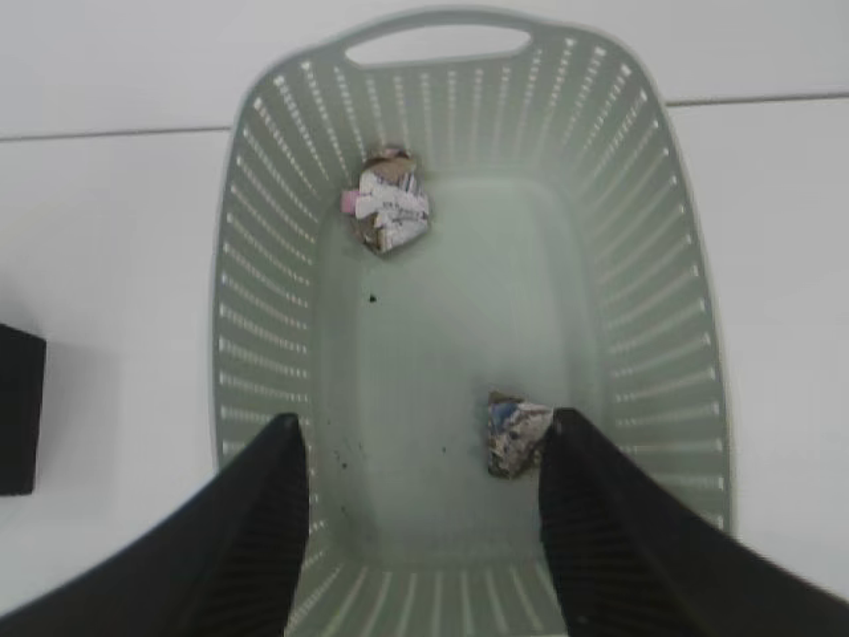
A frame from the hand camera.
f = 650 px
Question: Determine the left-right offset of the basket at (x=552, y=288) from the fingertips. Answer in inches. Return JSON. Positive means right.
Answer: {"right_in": 2.5}

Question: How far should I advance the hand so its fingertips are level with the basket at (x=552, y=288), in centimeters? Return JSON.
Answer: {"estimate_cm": 17.1}

